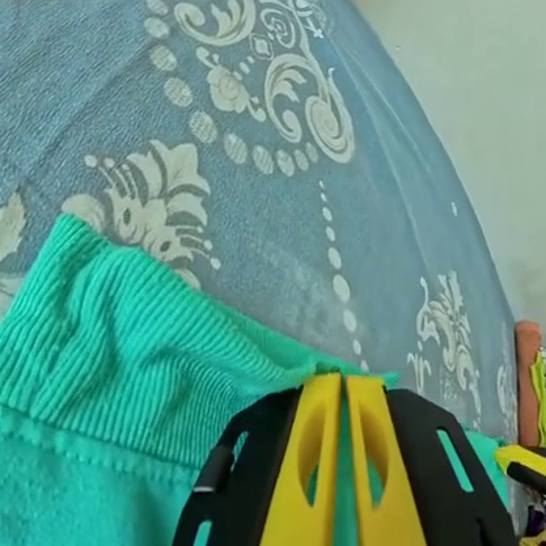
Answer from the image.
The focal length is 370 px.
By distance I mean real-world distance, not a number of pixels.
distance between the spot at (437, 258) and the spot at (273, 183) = 38.7 centimetres
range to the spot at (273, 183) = 31.0 centimetres
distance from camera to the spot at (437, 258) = 58.2 centimetres
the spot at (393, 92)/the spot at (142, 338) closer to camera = The spot at (142, 338)
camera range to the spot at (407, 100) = 70.1 centimetres
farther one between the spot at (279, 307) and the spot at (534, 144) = The spot at (534, 144)
